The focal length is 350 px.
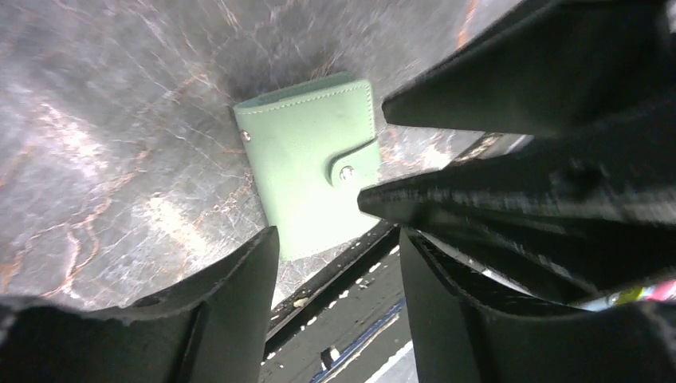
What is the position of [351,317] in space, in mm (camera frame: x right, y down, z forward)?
(7, 107, 298)

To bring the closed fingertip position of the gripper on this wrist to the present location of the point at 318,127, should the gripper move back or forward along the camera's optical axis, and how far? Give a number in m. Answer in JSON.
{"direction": "forward", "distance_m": 0.049}

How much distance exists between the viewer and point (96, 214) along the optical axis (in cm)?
17.9

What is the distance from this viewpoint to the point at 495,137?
29.6 centimetres

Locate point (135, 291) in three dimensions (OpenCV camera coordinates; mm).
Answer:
(-124, 59, 205)

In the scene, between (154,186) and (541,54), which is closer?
(541,54)

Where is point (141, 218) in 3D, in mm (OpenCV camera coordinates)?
(-112, 14, 190)

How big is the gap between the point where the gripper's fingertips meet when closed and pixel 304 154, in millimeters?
69

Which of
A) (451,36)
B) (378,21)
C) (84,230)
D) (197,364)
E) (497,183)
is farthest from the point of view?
(451,36)

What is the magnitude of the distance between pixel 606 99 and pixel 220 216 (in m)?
0.20

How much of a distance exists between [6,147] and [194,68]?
0.09 meters

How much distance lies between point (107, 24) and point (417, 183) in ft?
0.50

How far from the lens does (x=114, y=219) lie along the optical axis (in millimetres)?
184

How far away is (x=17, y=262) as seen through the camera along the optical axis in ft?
0.56

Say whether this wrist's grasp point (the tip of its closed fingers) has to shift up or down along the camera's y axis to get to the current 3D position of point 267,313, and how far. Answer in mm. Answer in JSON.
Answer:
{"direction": "down", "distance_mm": 25}

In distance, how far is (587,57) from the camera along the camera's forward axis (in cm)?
10.4

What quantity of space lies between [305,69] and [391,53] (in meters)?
0.06

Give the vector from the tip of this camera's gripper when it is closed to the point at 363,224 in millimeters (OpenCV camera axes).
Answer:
(16, 4, 95)

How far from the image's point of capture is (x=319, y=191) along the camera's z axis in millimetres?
216

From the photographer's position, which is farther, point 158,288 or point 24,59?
point 158,288

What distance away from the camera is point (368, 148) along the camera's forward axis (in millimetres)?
220

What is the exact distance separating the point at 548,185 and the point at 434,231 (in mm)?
55

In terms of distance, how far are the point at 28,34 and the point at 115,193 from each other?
3.01 inches

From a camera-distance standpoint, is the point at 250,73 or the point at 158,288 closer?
the point at 250,73

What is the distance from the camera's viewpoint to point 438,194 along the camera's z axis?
0.10 m

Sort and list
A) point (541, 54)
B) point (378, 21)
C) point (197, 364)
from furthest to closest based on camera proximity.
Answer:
1. point (378, 21)
2. point (541, 54)
3. point (197, 364)

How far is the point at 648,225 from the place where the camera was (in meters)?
0.08
